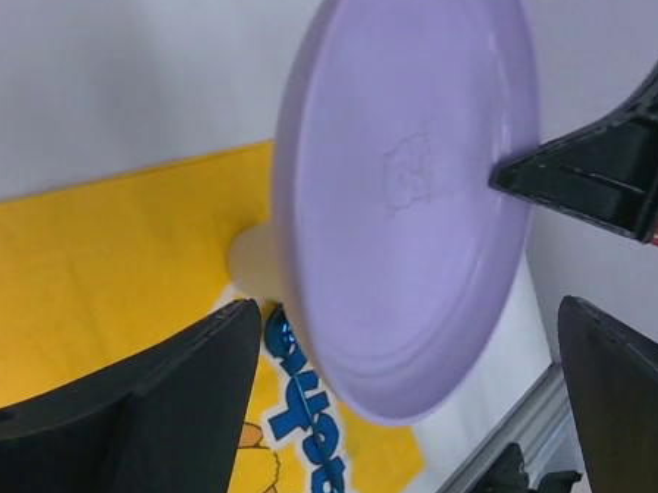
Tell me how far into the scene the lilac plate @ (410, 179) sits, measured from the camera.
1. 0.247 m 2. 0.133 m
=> 1
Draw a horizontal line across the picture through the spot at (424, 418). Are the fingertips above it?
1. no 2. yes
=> 2
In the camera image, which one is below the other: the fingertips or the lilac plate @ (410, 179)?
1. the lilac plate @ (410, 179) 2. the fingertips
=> 2
